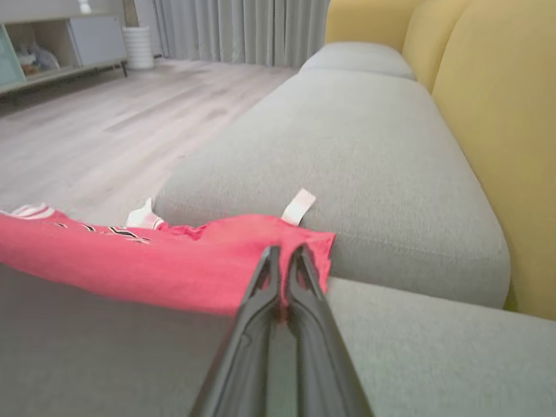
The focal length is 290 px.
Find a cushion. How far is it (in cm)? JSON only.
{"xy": [346, 61], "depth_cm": 137.3}
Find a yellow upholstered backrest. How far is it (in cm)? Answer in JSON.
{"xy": [542, 90], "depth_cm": 44.4}
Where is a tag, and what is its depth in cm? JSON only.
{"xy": [302, 201], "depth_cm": 40.8}
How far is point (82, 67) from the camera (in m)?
2.050
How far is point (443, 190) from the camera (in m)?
0.438
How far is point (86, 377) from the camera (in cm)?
18.0
